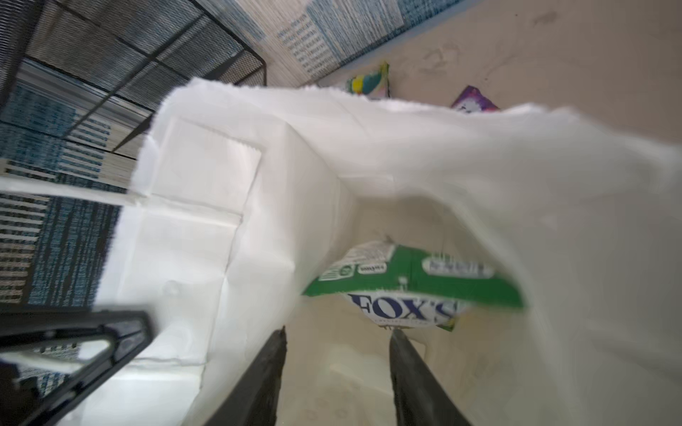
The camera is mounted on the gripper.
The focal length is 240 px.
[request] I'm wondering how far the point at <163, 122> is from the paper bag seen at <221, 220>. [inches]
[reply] Around 2.0 inches
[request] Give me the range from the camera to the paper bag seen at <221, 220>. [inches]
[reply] Around 5.1 inches
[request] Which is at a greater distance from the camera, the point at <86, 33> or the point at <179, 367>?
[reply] The point at <86, 33>
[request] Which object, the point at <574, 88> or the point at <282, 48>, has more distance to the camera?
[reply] The point at <282, 48>
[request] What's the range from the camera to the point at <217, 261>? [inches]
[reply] Around 5.2 inches
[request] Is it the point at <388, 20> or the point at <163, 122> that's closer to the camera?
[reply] The point at <163, 122>
